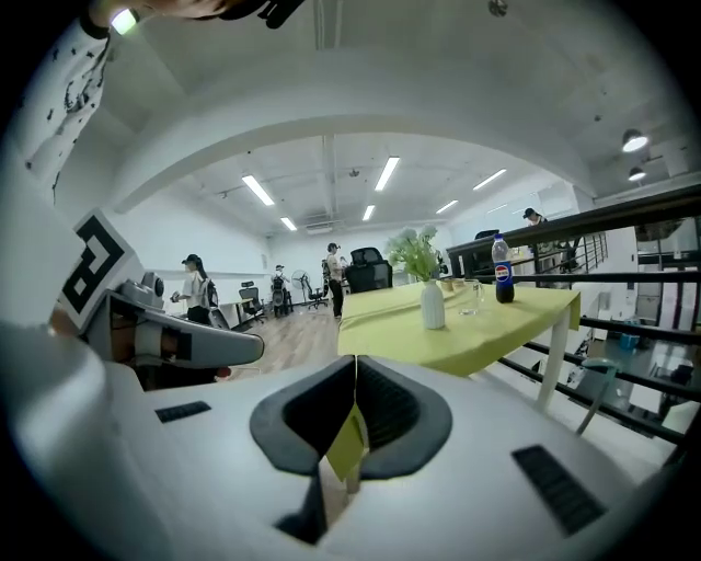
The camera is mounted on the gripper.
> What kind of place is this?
It is a bright, open indoor office or workspace with white walls and a railing on the right.
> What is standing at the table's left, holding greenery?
It is a white vase.
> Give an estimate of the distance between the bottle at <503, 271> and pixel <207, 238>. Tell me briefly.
The distance from the bottle at <503, 271> to pixel <207, 238> is 481.2 cm.
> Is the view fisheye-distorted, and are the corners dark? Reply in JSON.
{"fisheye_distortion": true, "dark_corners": true}
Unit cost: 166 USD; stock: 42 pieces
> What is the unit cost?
The unit cost is 166 USD.
